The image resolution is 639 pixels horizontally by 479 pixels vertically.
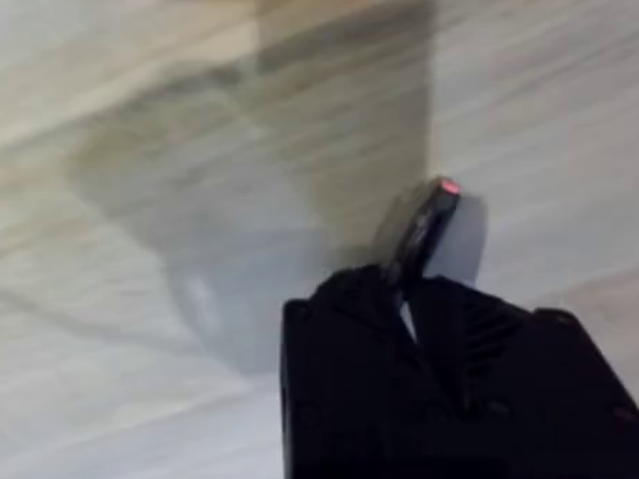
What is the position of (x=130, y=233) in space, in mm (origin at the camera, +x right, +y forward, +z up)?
(-71, 186, 2)

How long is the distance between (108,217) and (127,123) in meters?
0.04

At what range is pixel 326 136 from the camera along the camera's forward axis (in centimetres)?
18.2

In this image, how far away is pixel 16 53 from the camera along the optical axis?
6.08 inches

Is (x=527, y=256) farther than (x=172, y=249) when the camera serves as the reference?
Yes

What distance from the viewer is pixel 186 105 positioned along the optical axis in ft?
0.56

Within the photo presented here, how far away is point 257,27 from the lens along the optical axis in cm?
16.3

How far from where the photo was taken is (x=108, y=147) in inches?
6.74

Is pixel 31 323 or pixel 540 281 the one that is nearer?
pixel 31 323

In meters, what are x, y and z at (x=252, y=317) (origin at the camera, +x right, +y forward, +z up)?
(-0.028, 0.211, -0.033)

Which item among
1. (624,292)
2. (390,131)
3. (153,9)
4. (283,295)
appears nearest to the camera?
(153,9)

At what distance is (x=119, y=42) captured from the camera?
6.22 inches

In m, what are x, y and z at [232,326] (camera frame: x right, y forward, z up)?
(-0.036, 0.211, -0.036)

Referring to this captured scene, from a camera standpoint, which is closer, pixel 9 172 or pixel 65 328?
pixel 9 172

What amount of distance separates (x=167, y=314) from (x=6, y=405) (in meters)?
0.09

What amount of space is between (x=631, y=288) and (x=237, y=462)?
0.20 metres

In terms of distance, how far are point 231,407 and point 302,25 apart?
0.16m

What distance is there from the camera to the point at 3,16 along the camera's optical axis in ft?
0.49

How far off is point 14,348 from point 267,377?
108 millimetres

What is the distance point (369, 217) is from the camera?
19.8cm

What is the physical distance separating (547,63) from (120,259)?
16.8 cm

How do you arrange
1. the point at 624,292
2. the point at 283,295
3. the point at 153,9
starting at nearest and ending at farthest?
the point at 153,9, the point at 283,295, the point at 624,292

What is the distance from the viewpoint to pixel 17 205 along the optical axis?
17.5 centimetres
